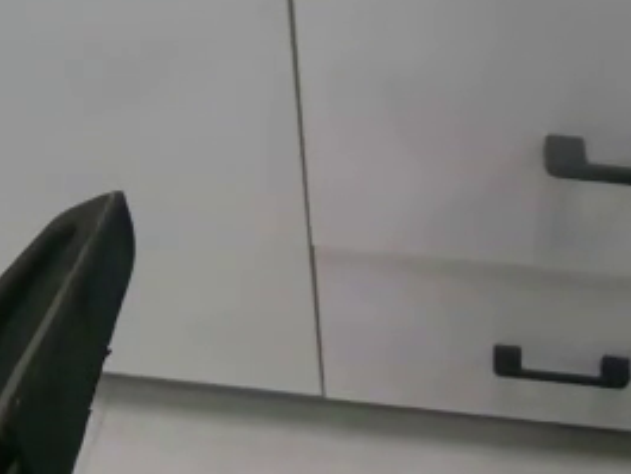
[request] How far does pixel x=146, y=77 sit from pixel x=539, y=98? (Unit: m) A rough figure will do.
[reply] Approx. 0.21 meters.
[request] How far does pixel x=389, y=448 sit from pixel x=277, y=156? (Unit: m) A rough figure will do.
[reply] Approx. 0.40 meters.
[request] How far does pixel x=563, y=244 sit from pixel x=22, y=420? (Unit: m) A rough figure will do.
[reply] Approx. 0.44 meters.
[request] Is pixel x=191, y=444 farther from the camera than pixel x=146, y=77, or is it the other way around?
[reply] Pixel x=191, y=444.
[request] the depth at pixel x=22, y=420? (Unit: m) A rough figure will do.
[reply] Approx. 0.09 meters.
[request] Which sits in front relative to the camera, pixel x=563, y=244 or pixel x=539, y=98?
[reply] Pixel x=539, y=98.
